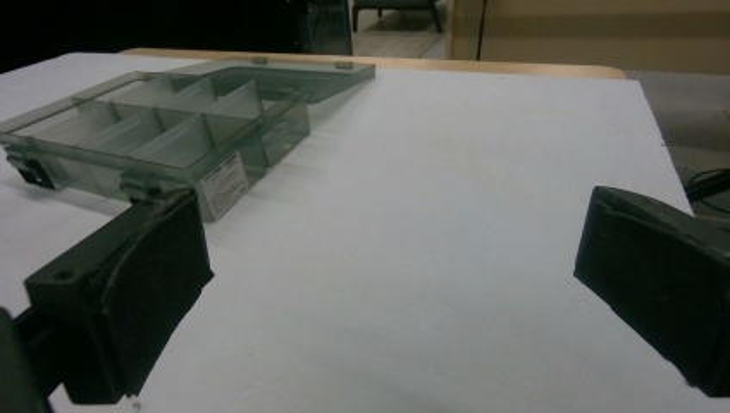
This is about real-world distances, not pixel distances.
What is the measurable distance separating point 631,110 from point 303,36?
1493 mm

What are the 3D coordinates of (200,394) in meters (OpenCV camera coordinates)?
(-0.064, 0.074, 0.146)

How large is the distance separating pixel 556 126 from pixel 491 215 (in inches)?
4.93

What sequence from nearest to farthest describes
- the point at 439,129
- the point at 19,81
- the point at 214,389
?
the point at 214,389 → the point at 439,129 → the point at 19,81

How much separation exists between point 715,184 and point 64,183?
146.8 centimetres

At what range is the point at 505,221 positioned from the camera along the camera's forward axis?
0.208m

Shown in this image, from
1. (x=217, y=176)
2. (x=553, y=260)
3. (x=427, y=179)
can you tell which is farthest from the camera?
(x=427, y=179)

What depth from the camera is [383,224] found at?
215 mm

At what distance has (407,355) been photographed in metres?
0.151

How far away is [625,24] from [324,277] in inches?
55.62

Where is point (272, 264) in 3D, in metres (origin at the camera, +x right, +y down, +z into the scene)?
(-0.048, 0.031, 0.198)

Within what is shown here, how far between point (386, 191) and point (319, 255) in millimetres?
65

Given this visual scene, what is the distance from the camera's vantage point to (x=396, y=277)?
18.4 centimetres

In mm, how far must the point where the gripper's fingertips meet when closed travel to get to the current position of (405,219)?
106

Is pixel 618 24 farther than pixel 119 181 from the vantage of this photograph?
Yes

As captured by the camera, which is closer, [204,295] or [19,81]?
[204,295]

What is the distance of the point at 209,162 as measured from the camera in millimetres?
212

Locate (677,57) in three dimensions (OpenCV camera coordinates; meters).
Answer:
(0.967, -0.459, 1.148)

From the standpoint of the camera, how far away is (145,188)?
214 mm

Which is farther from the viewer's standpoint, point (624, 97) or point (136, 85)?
point (136, 85)

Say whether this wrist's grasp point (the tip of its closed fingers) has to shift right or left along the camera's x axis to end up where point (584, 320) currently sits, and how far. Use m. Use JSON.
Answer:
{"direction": "right", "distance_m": 0.083}

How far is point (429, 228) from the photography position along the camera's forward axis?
210 mm

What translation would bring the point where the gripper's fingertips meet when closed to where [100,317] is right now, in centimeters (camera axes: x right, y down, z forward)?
(-4.9, 1.0, -5.6)

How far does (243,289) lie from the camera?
18.6 cm

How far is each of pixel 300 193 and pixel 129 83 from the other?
0.229m

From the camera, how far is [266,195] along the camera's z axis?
249 mm

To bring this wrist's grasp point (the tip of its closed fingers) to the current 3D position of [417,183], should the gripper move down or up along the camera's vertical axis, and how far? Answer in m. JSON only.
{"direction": "up", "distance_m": 0.021}
